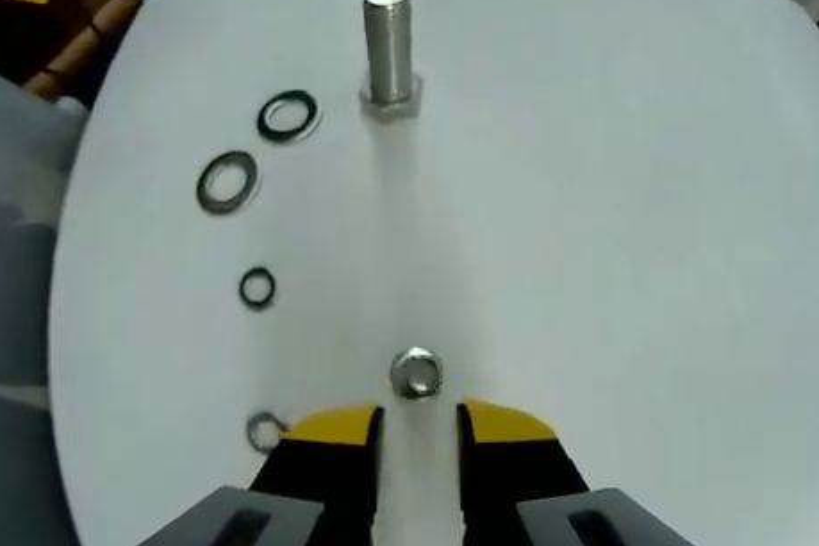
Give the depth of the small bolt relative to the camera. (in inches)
5.5

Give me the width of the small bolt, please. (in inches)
0.8

